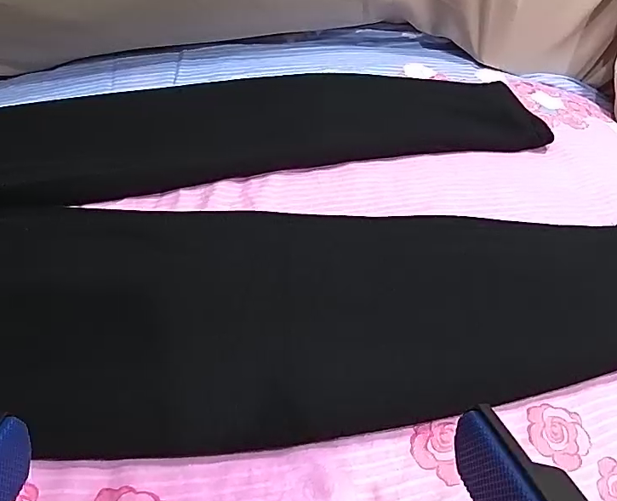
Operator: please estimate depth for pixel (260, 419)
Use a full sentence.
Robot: From where the picture was taken, pixel (260, 419) is about 218 millimeters away.
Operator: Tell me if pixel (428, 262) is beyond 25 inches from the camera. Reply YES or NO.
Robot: NO
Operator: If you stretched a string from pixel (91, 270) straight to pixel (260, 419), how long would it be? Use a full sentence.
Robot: The estimated distance from pixel (260, 419) to pixel (91, 270) is 133 millimeters.
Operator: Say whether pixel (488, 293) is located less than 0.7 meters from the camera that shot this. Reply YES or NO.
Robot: YES
